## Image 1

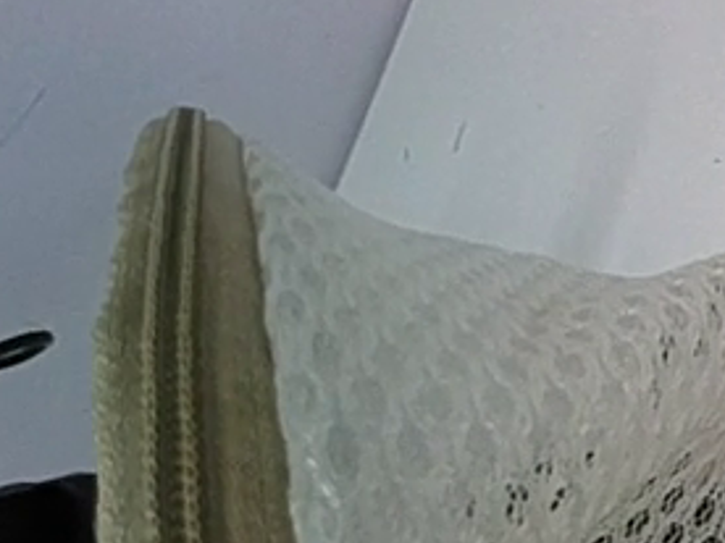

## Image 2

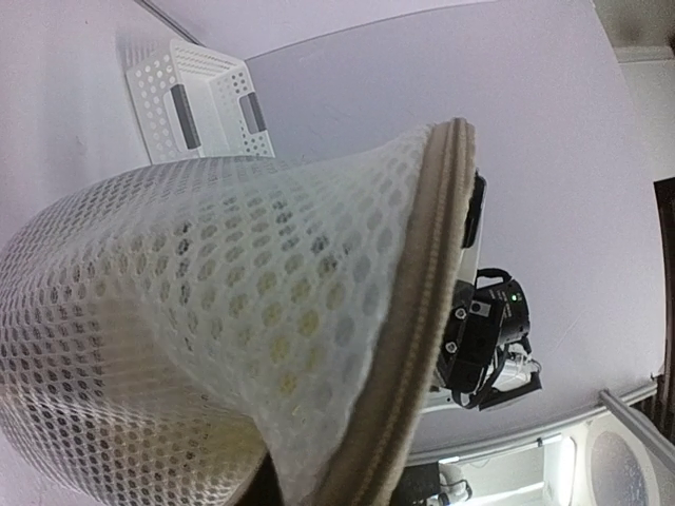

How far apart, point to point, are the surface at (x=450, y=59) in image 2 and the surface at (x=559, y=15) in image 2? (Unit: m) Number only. 0.354
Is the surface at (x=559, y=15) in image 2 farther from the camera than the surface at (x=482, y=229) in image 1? yes
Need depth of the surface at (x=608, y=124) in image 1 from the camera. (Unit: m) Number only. 0.501
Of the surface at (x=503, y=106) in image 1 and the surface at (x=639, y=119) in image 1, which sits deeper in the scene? surface at (x=503, y=106) in image 1
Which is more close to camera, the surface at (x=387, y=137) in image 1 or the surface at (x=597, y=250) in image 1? surface at (x=597, y=250) in image 1
